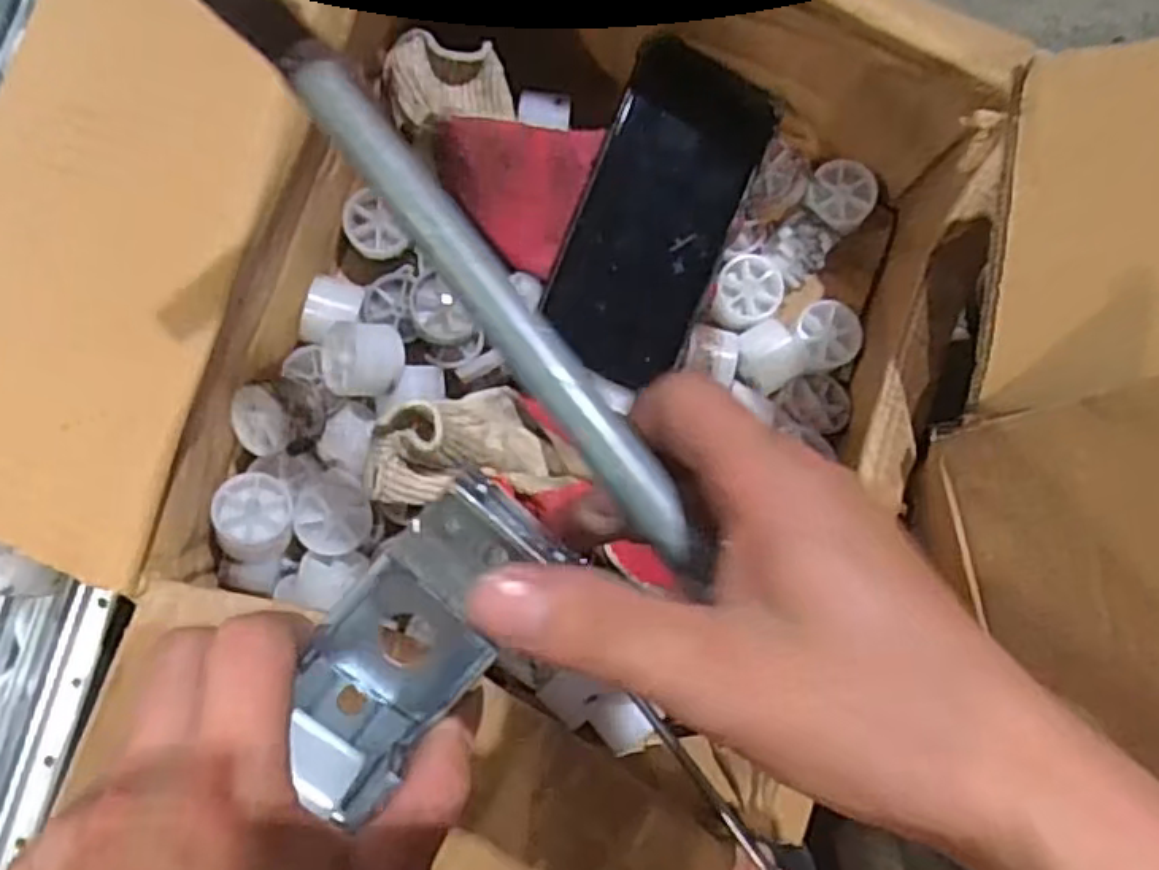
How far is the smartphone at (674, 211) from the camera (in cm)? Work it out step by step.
Edges: (719, 63), (589, 369)
True size across the view ≈ 16.3 cm
Size in the image = √((719 - 589)² + (369 - 63)²) = 332 px
Focal length ≈ 910 px
Depth = focal length · true size / size in the image = 910 · 16.3 / 332 = 44.7 cm
